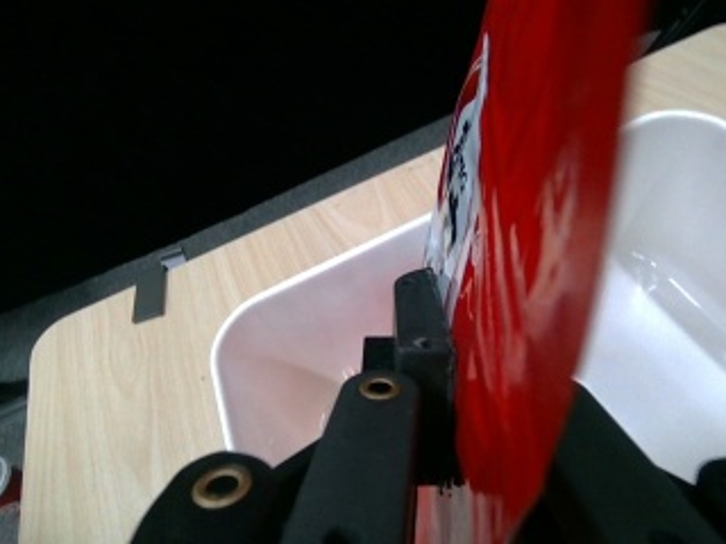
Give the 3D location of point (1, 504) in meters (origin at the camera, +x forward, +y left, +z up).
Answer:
(0.908, 0.646, -0.417)

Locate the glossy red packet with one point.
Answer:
(529, 261)

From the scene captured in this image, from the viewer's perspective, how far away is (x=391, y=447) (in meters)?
0.061

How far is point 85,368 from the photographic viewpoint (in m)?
0.325

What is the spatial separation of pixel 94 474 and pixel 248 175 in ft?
2.789

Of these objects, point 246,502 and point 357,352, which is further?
point 357,352

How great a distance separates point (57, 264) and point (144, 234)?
0.612ft

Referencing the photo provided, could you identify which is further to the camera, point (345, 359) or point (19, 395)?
point (19, 395)

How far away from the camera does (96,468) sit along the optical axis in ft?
0.918

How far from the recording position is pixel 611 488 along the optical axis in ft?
0.169

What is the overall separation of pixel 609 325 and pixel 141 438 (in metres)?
0.266

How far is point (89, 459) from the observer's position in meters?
0.284

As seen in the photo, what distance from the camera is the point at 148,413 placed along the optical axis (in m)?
0.294

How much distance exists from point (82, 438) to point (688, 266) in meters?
0.351

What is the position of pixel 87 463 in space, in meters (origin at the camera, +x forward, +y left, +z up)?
(0.282, 0.154, -0.108)

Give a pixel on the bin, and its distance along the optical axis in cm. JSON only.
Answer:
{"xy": [699, 273], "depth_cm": 24.4}

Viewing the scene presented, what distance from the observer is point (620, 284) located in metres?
0.269

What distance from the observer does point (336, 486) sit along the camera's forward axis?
5.5 centimetres

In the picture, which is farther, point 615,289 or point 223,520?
point 615,289
